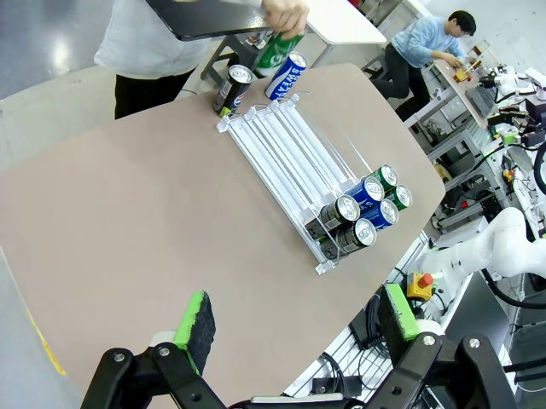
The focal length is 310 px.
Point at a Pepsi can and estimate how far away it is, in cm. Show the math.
Location: (384, 215)
Endpoints: (375, 206), (387, 226)
Apparent span = √((387 − 375)² + (226 − 206)²) = 23 px
Physical span ≈ 4.5 cm
Distance = focal length × physical span ÷ apparent span = 310 × 4.5 ÷ 23 = 60.7 cm
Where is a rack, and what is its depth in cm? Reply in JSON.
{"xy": [299, 164], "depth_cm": 69.8}
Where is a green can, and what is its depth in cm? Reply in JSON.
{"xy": [401, 196], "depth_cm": 61.1}
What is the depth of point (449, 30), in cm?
179.5
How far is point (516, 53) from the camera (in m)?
2.443
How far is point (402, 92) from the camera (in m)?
2.237
